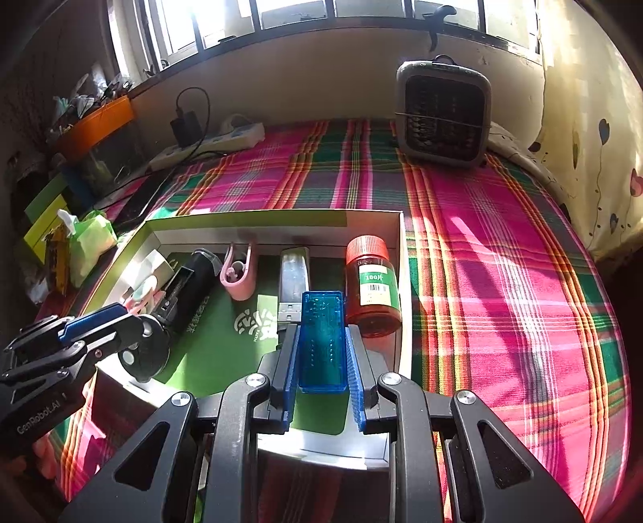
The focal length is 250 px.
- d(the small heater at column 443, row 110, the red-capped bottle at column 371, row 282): 234 mm.
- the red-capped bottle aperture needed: 27 mm.
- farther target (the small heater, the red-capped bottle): The small heater.
